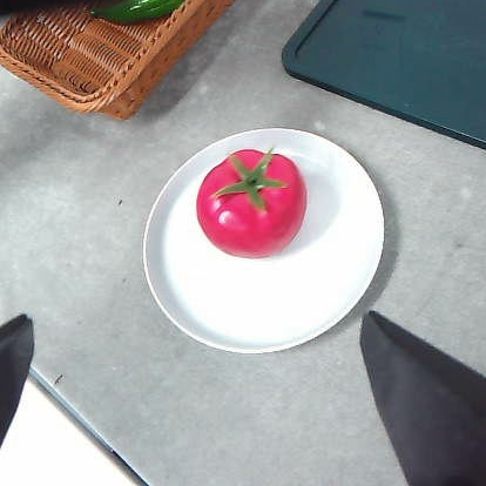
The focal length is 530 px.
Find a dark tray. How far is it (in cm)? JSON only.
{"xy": [447, 45], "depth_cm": 43.4}
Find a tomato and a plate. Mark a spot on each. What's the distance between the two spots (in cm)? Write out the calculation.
Tomato: pixel (251, 201), depth: about 36.2 cm
Plate: pixel (238, 304), depth: about 39.6 cm
Offset across the image: about 7.8 cm
Depth offset = 39.6 - 36.2 = 3.4 cm
Distance = sqrt(offset across the image^2 + depth offset^2) = sqrt(7.8^2 + 3.4^2) = 8.5 cm
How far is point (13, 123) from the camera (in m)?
0.584
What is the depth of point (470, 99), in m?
0.405
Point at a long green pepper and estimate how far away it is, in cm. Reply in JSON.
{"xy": [155, 4], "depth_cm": 53.7}
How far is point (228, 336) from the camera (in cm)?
38.5
